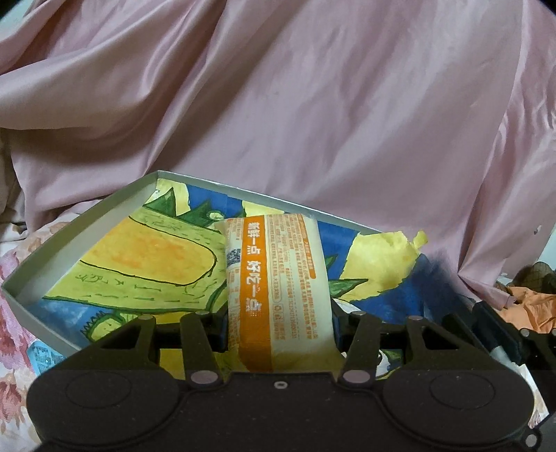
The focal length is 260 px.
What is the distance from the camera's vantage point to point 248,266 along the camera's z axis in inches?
5.15

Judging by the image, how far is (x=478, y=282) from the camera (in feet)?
1.41

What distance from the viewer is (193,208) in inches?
11.96

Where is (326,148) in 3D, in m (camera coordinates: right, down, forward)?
(0.068, -0.135, 0.365)

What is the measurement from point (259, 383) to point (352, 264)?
262 millimetres

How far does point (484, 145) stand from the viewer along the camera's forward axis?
35.3 cm

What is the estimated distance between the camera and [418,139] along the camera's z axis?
337 mm

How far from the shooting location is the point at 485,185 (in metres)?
0.42

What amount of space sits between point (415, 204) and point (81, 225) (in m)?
0.49

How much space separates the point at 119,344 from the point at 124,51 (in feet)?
0.90

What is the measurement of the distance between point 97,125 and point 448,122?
483mm

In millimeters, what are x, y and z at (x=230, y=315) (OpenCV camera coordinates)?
(-23, 35, 114)

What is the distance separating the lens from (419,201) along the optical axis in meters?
0.42

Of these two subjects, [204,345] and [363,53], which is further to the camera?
[363,53]

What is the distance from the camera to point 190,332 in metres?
0.08

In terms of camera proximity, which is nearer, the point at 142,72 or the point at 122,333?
the point at 122,333

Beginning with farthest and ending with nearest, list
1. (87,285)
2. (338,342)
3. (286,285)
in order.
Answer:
(87,285), (286,285), (338,342)
